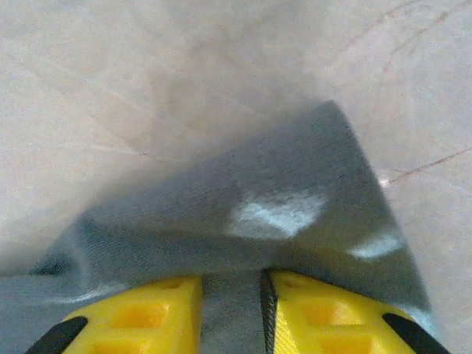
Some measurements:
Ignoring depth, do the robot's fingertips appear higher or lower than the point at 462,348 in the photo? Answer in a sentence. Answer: In the photo, the robot's fingertips appear higher than the point at 462,348.
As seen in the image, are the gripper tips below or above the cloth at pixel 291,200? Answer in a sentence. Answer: The gripper tips appear below the cloth at pixel 291,200 in the image.
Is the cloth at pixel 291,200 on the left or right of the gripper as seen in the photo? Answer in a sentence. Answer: Aligning the TCP with the cloth at pixel 291,200 requires a shift to the right.
